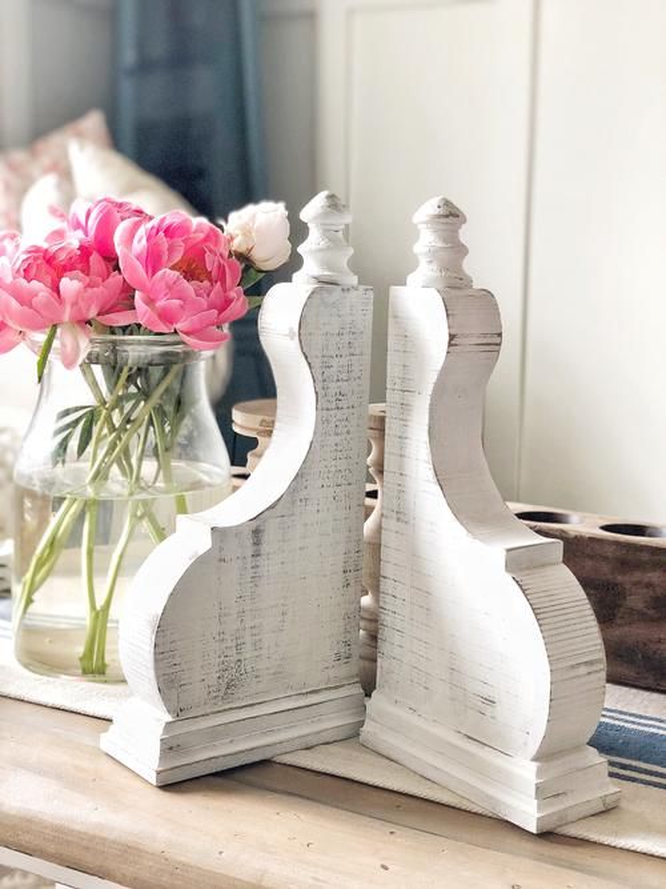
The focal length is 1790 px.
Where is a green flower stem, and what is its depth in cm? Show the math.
Position in the image: (92, 483)
Opposite edges: (81, 672), (175, 365)
Size in pixels = √((175 − 81)² + (672 − 365)²) = 321 px
Actual size ≈ 19.9 cm
Depth = focal length × actual size ÷ size in pixels = 1790 × 19.9 ÷ 321 = 111.0 cm
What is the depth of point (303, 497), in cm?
100.8
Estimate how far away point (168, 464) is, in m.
1.123
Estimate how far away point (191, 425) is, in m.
1.134
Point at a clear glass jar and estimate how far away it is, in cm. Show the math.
Position in the image: (107, 492)
Opposite edges: (43, 671), (160, 337)
Size in pixels = √((160 − 43)² + (671 − 337)²) = 354 px
Actual size ≈ 22.1 cm
Depth = focal length × actual size ÷ size in pixels = 1790 × 22.1 ÷ 354 = 111.7 cm
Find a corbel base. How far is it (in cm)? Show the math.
Position in the image: (231, 733)
Opposite edges: (105, 752), (364, 712)
Size in pixels = √((364 − 105)² + (752 − 712)²) = 262 px
Actual size ≈ 14.5 cm
Depth = focal length × actual size ÷ size in pixels = 1790 × 14.5 ÷ 262 = 99.1 cm
